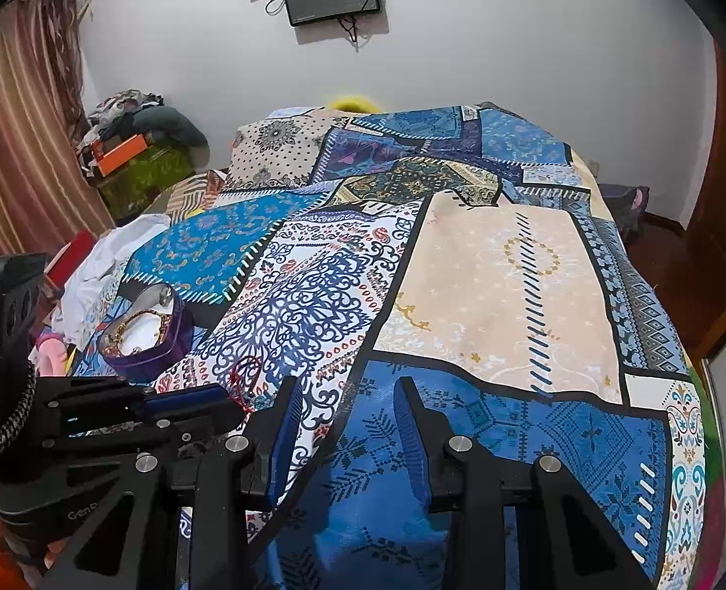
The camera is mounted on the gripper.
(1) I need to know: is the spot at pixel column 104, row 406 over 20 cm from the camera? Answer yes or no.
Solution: No.
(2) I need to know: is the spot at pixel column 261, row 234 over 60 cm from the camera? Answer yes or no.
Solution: No.
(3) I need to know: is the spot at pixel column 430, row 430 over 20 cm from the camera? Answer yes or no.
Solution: No.
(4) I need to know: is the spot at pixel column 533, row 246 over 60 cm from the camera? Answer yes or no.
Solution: No.
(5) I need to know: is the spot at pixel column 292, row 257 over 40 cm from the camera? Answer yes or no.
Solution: No.
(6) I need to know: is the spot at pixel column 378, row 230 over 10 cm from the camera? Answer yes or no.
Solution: Yes.
